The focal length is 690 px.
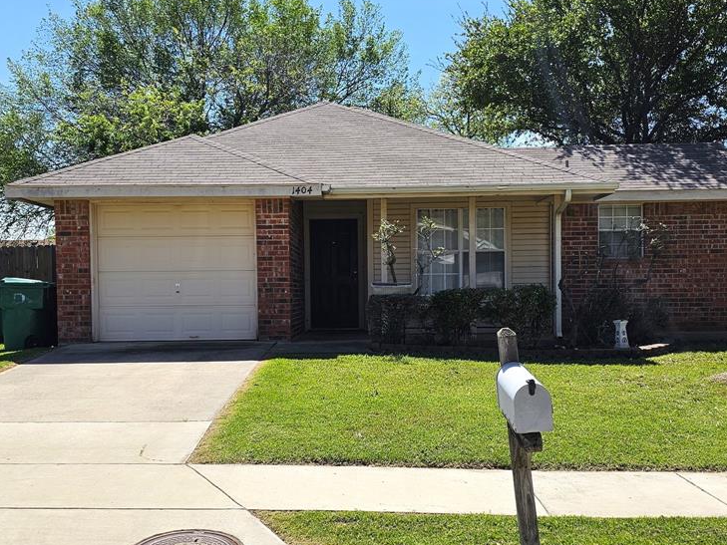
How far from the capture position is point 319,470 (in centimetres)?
544

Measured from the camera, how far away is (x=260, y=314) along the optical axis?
464 inches

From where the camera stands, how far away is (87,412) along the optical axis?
7318 mm

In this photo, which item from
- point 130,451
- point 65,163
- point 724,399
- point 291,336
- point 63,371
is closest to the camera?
point 130,451

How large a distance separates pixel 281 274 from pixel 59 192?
381 centimetres

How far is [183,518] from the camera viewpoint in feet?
14.6

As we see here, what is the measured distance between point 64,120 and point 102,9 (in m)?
5.14

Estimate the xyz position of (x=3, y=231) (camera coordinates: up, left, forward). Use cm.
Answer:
(176, 1556, 2997)

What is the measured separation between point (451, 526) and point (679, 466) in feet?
8.06

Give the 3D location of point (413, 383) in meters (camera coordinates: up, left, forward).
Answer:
(-1.36, -0.61, 8.45)

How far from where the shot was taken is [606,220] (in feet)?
42.9

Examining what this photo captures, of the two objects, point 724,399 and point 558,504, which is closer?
point 558,504

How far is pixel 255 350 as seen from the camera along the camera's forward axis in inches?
428

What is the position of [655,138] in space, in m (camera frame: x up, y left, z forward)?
(4.27, -9.36, 22.22)

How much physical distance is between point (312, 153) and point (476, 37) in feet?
40.5

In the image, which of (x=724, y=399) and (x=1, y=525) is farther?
(x=724, y=399)

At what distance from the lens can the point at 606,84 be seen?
22565 mm

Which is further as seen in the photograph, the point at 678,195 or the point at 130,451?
the point at 678,195

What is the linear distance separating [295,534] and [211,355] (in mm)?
6670

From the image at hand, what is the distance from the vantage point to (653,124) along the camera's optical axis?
2271 centimetres

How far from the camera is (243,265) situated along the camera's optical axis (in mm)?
11916

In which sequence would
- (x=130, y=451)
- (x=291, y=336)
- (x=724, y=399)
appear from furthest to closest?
(x=291, y=336)
(x=724, y=399)
(x=130, y=451)

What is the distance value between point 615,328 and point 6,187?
10.5 metres
